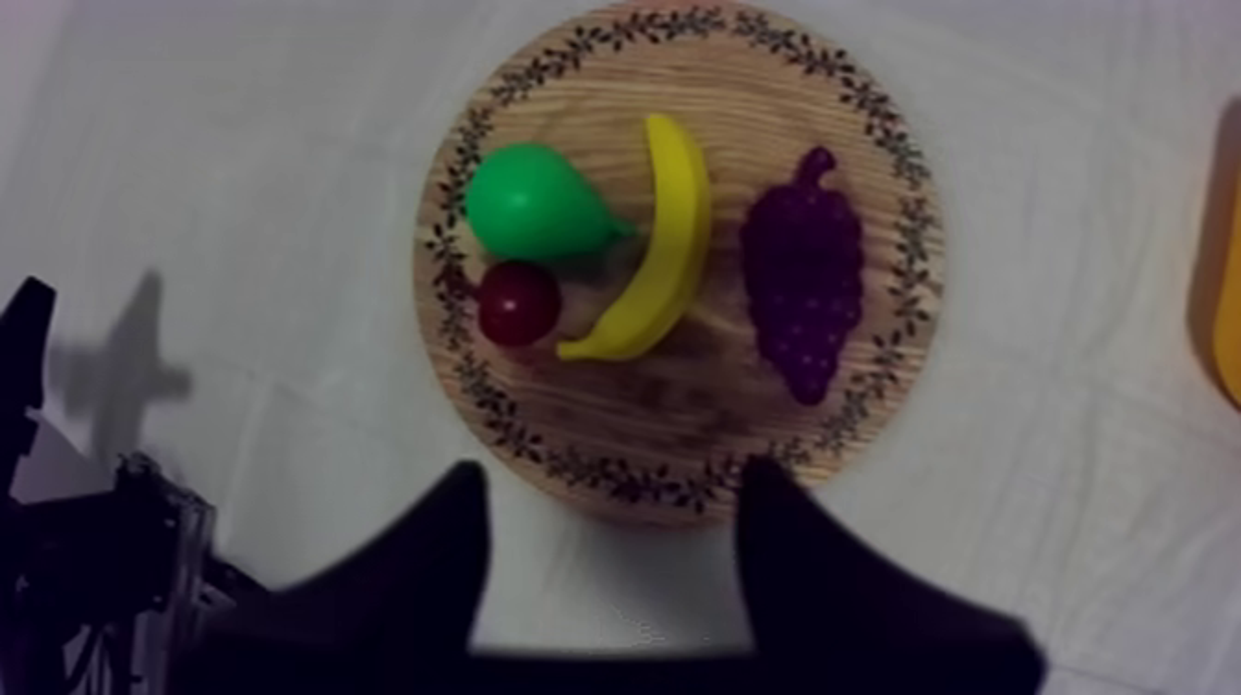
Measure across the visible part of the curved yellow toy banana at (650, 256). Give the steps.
Real size: about 12.5 cm
Endpoints: (611, 358), (695, 143)
Apparent size = sqrt((695 - 611)^2 + (358 - 143)^2) = 231 px
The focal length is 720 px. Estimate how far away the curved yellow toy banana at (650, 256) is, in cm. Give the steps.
Depth = focal length * real size / apparent size = 720 * 12.5 / 231 = 39.0 cm
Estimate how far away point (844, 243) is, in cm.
34.3
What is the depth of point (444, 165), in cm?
41.7
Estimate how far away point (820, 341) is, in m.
0.349
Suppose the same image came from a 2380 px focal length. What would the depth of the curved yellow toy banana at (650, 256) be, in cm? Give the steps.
Depth = focal length * real size / apparent size = 2380 * 12.5 / 231 = 128.8 cm
